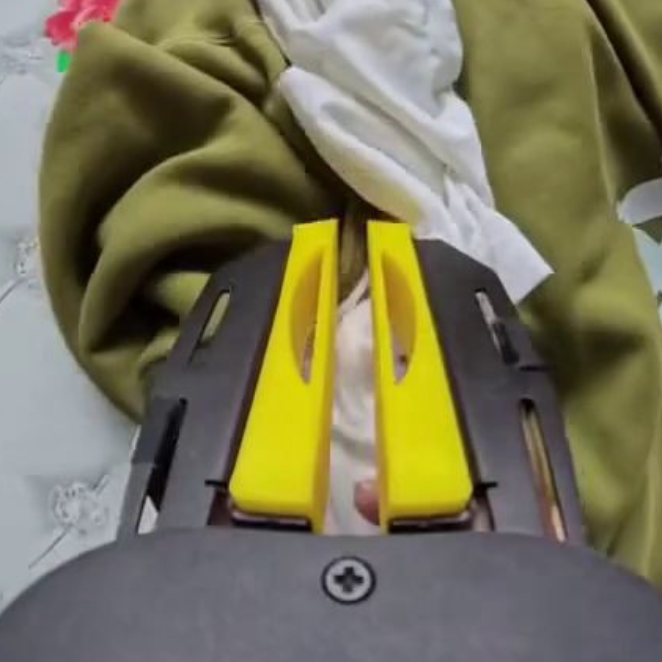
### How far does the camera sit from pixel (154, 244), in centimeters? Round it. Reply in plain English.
Looking through the camera, pixel (154, 244) is about 20cm away.

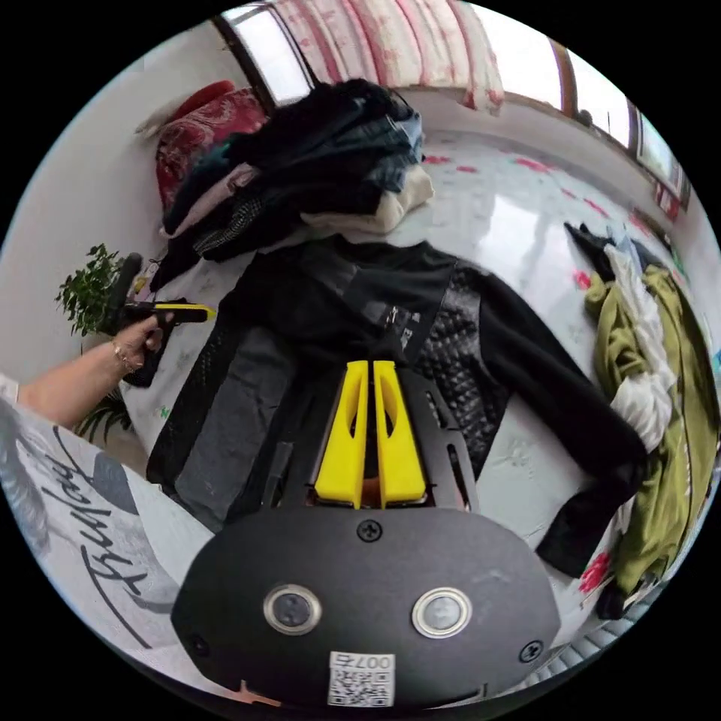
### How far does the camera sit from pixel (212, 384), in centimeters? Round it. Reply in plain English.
Looking through the camera, pixel (212, 384) is about 40cm away.

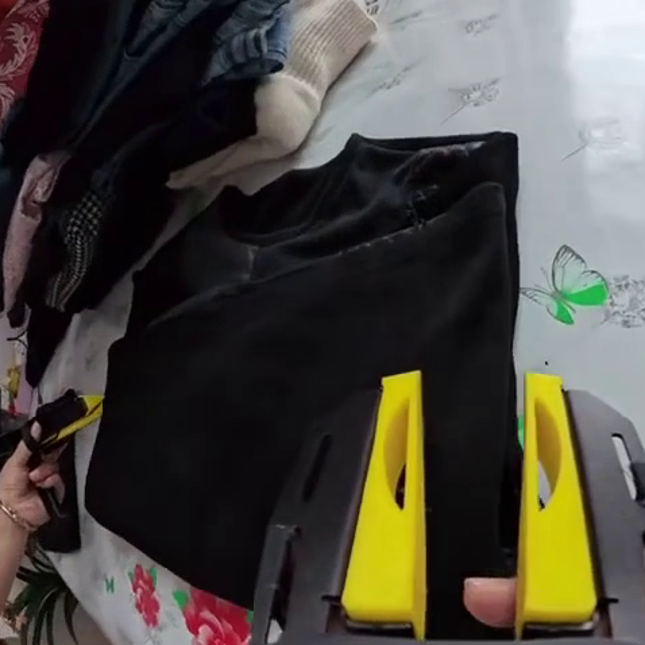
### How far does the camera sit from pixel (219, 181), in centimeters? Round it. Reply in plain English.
Looking through the camera, pixel (219, 181) is about 63cm away.

